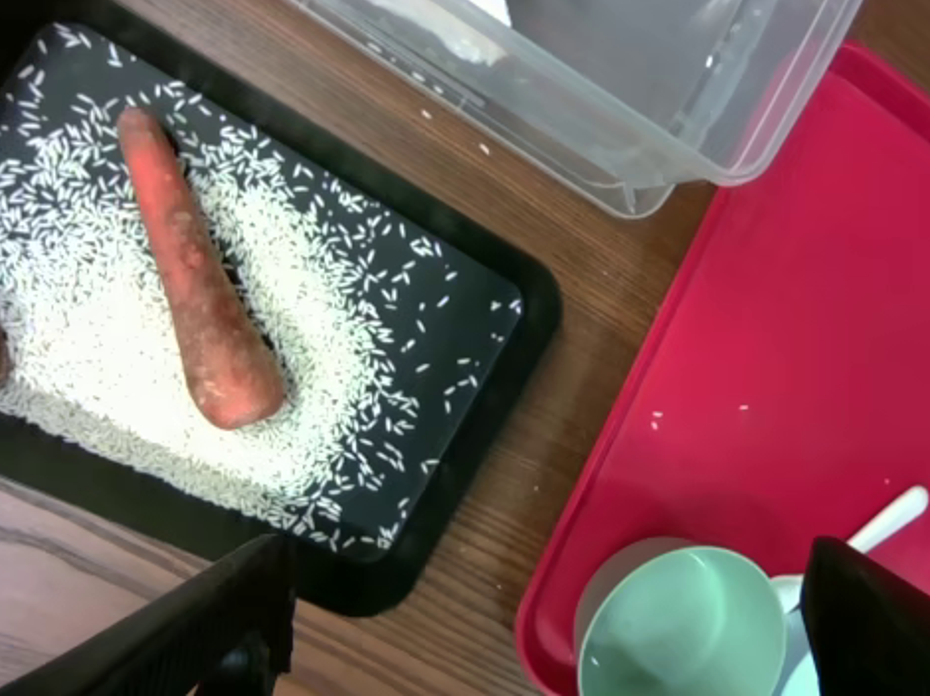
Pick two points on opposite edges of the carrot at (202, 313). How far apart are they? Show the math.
Actual span ~ 12.8 cm
Opposite edges: (123, 153), (255, 421)
Apparent span = sqrt((255 - 123)**2 + (421 - 153)**2) = 299 px
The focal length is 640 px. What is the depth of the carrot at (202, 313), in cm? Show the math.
Depth = focal length * actual span / apparent span = 640 * 12.8 / 299 = 27.4 cm
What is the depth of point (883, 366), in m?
0.41
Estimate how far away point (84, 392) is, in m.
0.29
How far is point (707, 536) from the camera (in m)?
0.38
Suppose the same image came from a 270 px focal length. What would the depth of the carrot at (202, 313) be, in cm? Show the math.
Depth = focal length * actual span / apparent span = 270 * 12.8 / 299 = 11.6 cm
